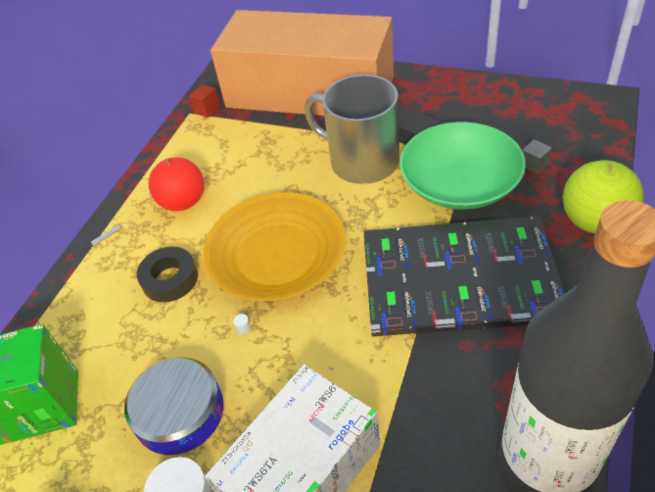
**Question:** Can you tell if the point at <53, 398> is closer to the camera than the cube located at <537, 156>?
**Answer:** Yes.

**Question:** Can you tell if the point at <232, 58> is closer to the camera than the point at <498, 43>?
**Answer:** Yes.

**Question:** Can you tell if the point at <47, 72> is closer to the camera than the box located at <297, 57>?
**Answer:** No.

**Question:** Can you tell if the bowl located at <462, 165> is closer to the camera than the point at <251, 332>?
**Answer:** No.

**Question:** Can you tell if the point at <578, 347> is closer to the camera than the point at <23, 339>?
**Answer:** Yes.

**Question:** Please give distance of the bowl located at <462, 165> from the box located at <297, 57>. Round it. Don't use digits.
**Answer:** Twenty-five centimetres.

